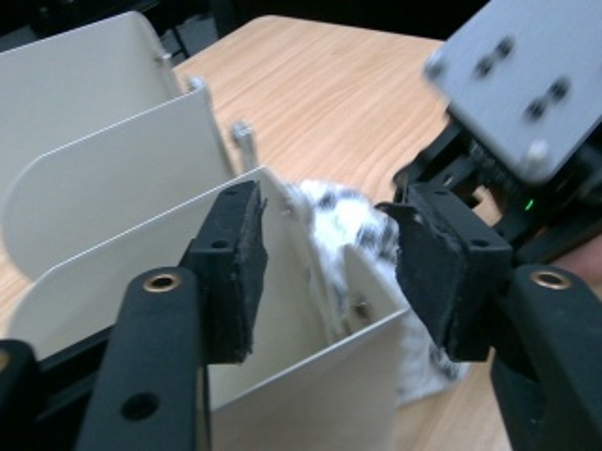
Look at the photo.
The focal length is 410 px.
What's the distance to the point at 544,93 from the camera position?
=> Its depth is about 10.2cm.
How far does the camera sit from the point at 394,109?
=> The camera is 41.1cm from the point at 394,109.
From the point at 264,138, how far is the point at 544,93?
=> Roughly 32.7cm.
